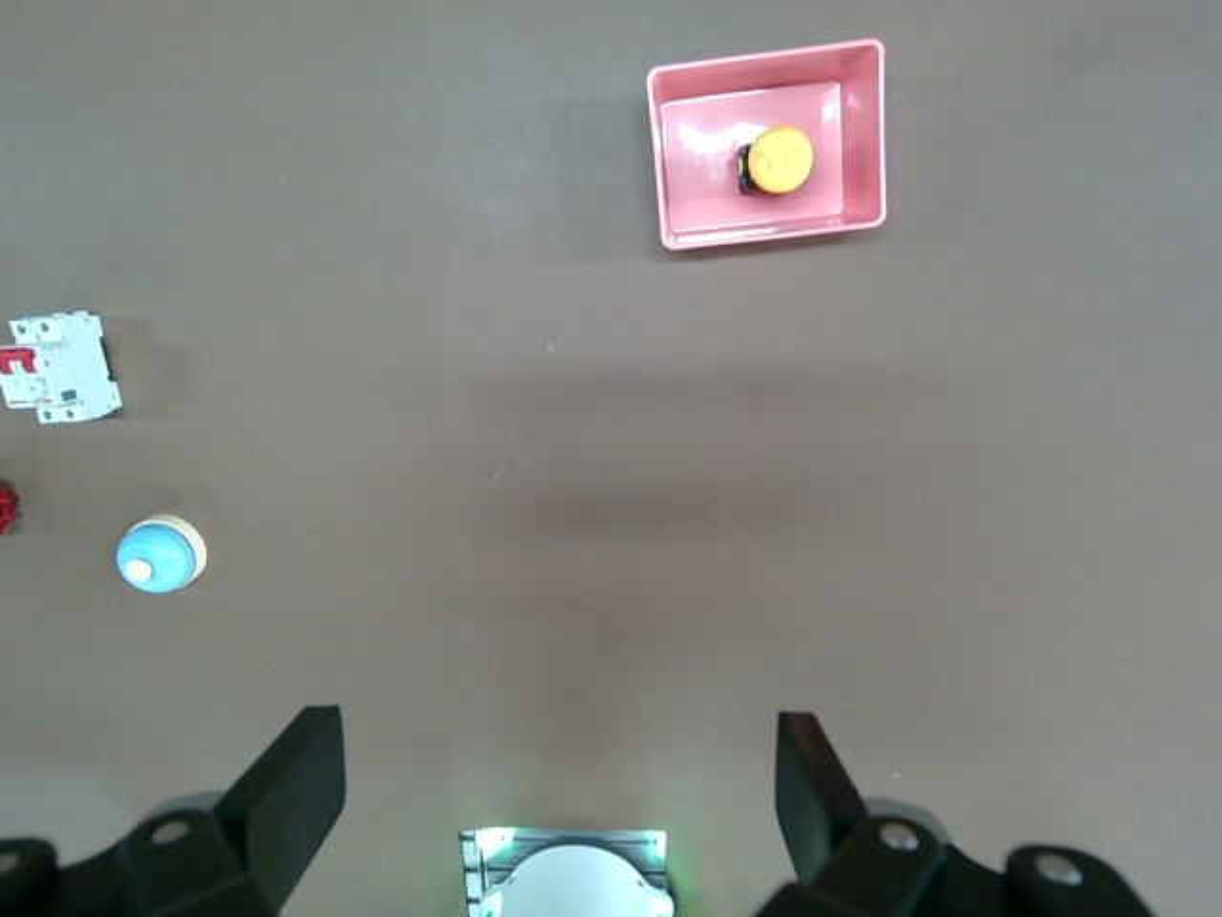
Q: Which is wider in real life, the pink bin near 711,106 or the yellow button?
A: the pink bin
Q: Going from the pink bin near 711,106 to the yellow button near 783,153, what are the camera-frame left/right, up/down and forward/back distances? (Unit: millimetres)
A: right 43 millimetres / down 48 millimetres / back 35 millimetres
